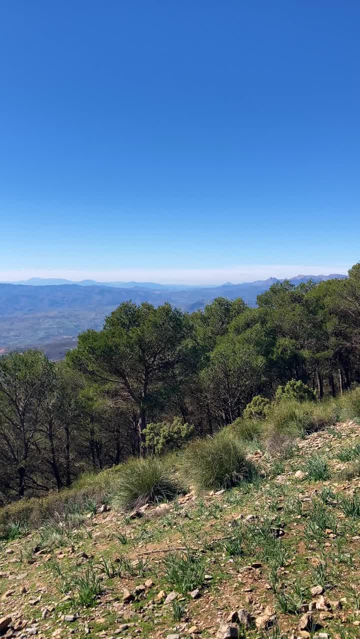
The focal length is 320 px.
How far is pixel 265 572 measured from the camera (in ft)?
11.0

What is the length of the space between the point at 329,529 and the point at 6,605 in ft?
13.3

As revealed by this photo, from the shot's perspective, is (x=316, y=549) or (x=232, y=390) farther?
(x=232, y=390)

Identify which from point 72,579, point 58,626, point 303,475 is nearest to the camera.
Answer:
point 58,626

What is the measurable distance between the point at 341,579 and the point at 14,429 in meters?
21.0

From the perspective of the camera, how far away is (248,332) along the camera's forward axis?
23.1m

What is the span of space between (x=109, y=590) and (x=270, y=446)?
188 inches

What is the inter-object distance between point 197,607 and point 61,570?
7.79 ft

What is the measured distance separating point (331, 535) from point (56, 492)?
9597 mm

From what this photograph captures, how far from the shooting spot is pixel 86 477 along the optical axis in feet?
49.5

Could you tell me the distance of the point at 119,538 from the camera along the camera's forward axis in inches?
192

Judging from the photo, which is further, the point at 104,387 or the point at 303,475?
the point at 104,387

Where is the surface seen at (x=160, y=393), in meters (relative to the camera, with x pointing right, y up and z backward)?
(-1.14, -4.26, -18.42)

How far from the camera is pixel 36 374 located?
18969mm

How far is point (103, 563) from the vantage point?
14.1ft

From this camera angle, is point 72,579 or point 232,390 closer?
point 72,579

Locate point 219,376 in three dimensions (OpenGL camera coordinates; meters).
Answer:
(2.66, -3.88, -21.64)

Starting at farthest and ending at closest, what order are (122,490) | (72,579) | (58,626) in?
(122,490), (72,579), (58,626)

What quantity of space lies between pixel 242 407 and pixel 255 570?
70.4ft

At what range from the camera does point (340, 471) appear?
5.21 meters

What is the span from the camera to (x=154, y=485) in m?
6.59

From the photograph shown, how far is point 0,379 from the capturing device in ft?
59.7

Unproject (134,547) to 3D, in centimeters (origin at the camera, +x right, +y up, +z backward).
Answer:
(-67, -337, -471)
